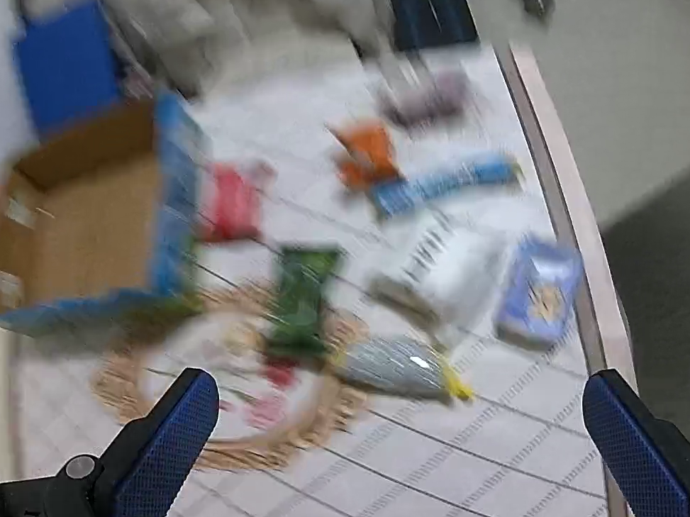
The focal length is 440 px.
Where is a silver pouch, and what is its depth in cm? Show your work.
Position in the image: (396, 369)
Opposite edges: (334, 356), (459, 374)
Apparent size = √((459 − 334)² + (374 − 356)²) = 126 px
Real size ≈ 12.0 cm
Distance = focal length × real size / apparent size = 440 × 12.0 / 126 = 41.9 cm
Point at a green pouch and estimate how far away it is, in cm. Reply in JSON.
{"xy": [300, 301], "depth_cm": 41.5}
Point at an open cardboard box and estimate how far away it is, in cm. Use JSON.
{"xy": [84, 227], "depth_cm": 49.6}
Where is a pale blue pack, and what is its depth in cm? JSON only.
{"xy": [539, 294], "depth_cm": 41.2}
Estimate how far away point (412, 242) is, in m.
0.415
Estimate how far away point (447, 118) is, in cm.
51.9
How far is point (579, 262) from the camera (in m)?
0.417
